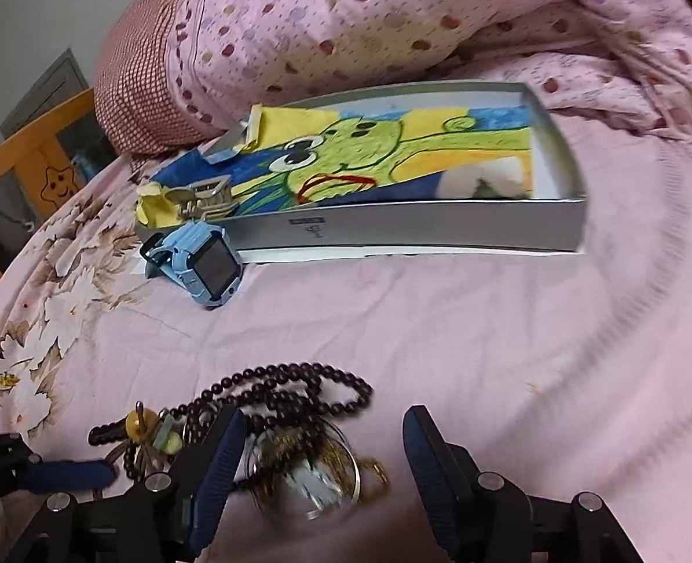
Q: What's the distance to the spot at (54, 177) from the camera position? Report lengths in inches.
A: About 19.4 inches
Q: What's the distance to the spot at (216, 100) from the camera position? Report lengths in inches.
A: About 16.8 inches
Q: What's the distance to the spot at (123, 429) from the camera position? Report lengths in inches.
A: About 6.3 inches
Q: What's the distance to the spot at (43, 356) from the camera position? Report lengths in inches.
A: About 9.1 inches
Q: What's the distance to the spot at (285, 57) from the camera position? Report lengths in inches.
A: About 14.0 inches
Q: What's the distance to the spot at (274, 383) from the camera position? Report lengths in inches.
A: About 6.1 inches
